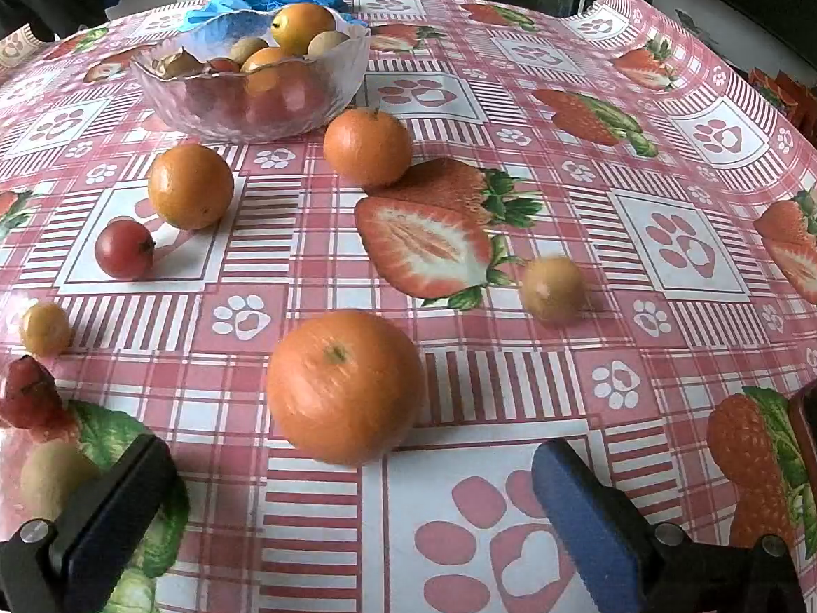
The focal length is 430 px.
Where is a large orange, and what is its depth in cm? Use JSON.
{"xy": [343, 376], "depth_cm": 9.5}
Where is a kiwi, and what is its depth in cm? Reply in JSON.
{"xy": [55, 468], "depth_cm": 8.9}
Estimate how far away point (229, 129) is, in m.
0.19
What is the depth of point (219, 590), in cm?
9.2
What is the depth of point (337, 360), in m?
0.10
